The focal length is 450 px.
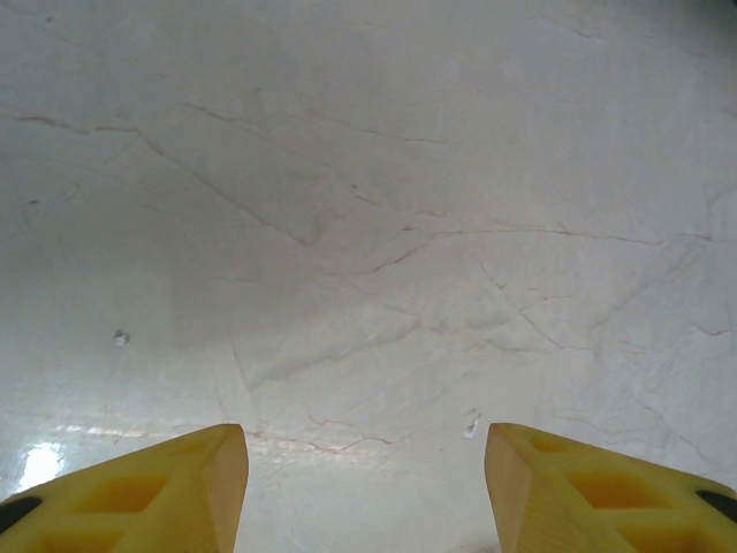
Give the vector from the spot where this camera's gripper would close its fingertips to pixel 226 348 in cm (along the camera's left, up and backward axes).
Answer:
(4.5, 1.2, -5.4)

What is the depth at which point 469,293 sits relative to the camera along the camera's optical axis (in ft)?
0.585

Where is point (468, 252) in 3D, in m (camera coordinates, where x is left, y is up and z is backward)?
(-0.041, 0.010, -0.176)

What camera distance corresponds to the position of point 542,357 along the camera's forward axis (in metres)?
0.198

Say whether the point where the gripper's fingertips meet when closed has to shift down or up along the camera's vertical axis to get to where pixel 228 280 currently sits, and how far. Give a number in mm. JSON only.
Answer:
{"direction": "up", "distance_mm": 34}

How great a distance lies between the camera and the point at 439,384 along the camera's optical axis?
179 millimetres

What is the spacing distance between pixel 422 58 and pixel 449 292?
0.085 metres

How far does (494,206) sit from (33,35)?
15.4cm

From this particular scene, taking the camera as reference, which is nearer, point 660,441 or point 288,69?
point 288,69

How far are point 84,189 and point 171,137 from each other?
2.8 centimetres

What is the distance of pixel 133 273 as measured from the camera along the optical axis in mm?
133

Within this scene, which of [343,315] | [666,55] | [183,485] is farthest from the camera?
[666,55]

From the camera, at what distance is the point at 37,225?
0.403ft

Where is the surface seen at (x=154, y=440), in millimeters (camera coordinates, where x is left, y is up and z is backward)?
(65, -51, -142)

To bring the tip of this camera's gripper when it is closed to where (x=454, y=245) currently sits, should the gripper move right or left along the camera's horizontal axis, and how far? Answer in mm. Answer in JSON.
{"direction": "right", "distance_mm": 34}

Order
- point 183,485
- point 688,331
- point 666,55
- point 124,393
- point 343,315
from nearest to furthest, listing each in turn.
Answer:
point 183,485 < point 124,393 < point 343,315 < point 666,55 < point 688,331

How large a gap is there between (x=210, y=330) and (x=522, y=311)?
4.89 inches

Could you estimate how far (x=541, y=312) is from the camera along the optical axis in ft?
0.635

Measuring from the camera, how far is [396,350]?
0.170 meters

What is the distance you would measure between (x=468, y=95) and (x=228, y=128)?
0.088m

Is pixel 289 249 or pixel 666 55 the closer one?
pixel 289 249

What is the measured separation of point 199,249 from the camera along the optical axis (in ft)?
0.456

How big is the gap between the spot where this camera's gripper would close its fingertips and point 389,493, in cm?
9.9

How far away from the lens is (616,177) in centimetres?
19.9

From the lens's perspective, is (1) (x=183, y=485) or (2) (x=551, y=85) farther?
(2) (x=551, y=85)

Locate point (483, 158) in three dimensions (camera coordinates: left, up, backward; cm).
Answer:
(-4.6, 4.6, -17.2)

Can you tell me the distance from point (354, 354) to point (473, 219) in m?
0.069
